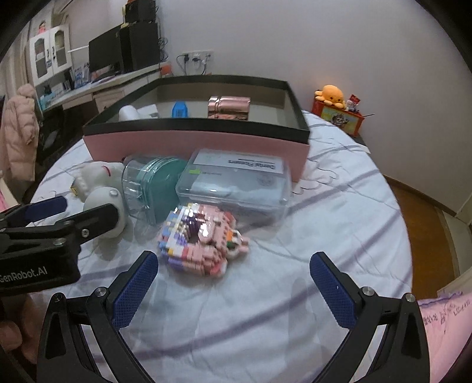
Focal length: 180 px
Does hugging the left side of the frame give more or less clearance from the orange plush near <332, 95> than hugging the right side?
more

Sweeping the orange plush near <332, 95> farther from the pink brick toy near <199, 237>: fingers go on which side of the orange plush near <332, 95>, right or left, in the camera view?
left

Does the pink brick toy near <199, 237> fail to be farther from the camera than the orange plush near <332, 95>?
yes

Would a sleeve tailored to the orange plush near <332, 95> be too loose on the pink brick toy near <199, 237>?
yes

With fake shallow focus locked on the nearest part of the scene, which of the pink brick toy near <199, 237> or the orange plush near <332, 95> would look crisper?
the pink brick toy

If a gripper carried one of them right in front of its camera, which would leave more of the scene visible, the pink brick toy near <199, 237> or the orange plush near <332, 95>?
the pink brick toy

